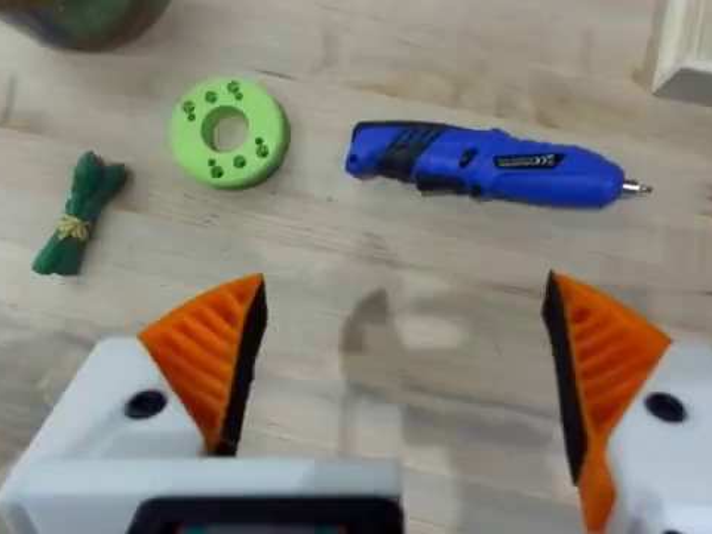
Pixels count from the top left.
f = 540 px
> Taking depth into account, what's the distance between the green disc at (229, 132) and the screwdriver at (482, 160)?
20.5 cm.
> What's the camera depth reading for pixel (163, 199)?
44.8 cm.
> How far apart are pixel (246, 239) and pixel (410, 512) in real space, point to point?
24.4 cm.
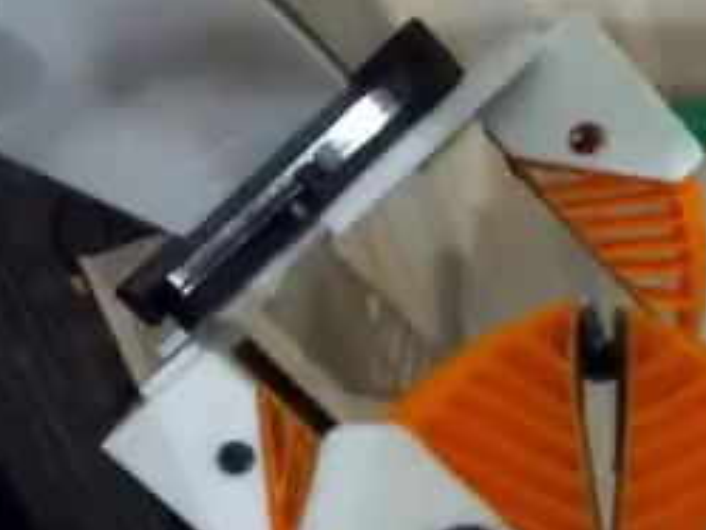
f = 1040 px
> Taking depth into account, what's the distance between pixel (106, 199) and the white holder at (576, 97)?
11.6 cm.
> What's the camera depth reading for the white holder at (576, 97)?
26.6 cm.
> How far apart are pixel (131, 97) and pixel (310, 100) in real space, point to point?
4.9 cm.
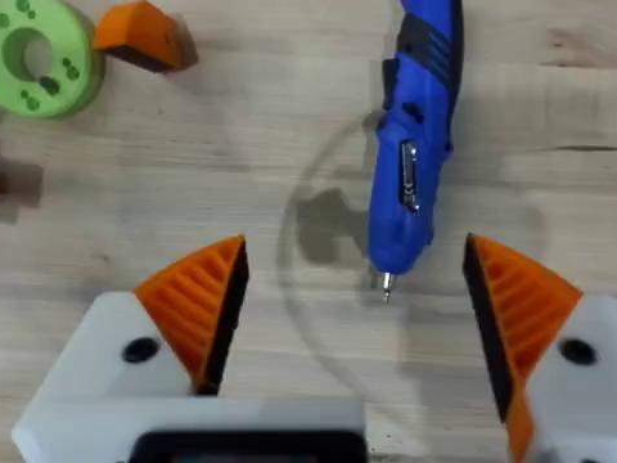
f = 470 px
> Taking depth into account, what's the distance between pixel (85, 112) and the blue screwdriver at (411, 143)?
25.2 cm.
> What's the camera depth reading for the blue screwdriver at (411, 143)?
31.1 cm.
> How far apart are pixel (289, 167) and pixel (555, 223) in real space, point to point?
21.0 cm.
